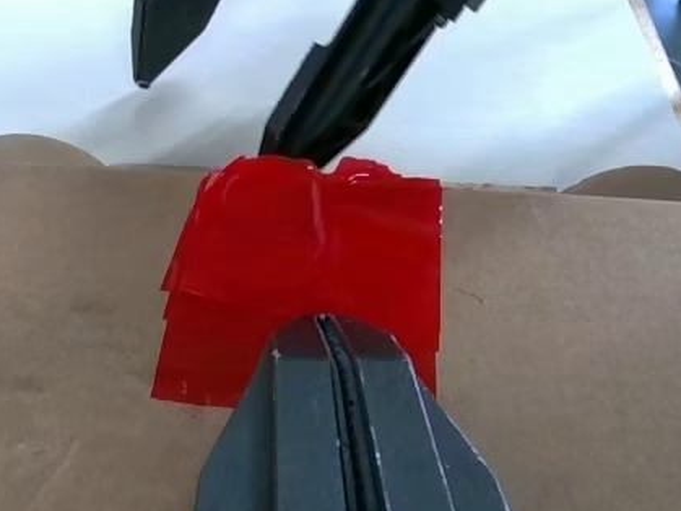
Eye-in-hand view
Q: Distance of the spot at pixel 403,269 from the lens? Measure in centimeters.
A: 11.6
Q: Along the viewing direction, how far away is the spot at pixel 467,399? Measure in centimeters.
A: 10.6
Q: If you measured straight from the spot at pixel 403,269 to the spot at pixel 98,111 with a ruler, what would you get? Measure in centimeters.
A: 16.4
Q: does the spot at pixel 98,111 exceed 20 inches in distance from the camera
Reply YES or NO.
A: NO.
